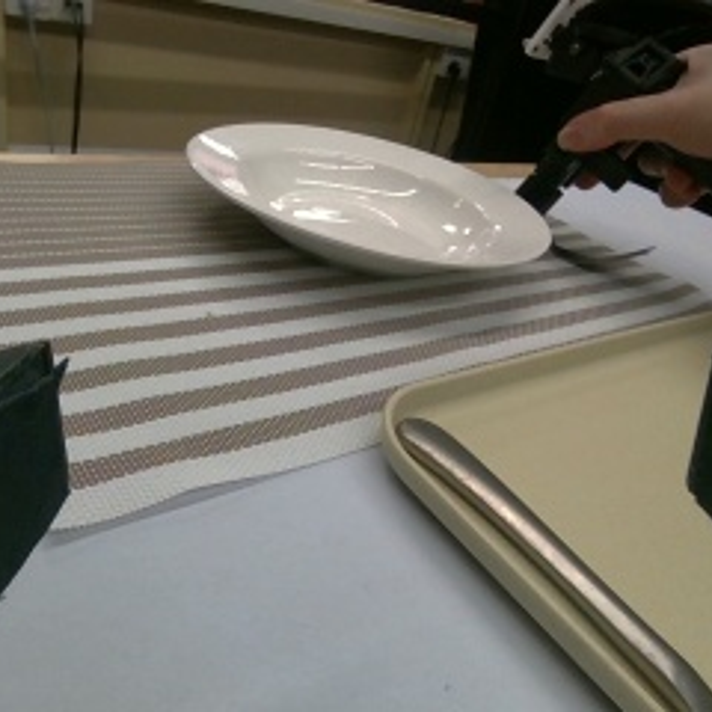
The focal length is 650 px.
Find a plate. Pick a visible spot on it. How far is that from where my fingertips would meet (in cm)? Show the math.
Where the fingertips would meet: pixel (365, 367), depth ≈ 11.2 cm
Plate: pixel (363, 194), depth ≈ 43.6 cm
Ahead = object depth − fingertip depth = 43.6 − 11.2 = 32.4 cm
Right of the fingertips ≈ 2.7 cm
Down from the fingertips ≈ -11.2 cm
Total distance = √(ahead² + right² + down²) = √(32.4² + 2.7² + (-11.2)²) = 34.4 cm
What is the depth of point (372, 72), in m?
1.770
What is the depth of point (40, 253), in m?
0.294
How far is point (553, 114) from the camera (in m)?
1.536
